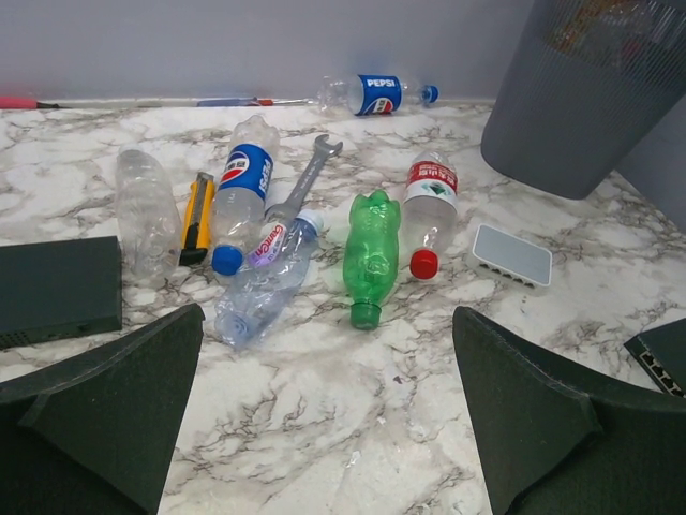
[INFO] the yellow utility knife at pixel (196, 224) fingertip range: 0.37 meters
[INFO] gripper nearer the green bottle at pixel (370, 262) vs the wrench at pixel (286, 209): the green bottle
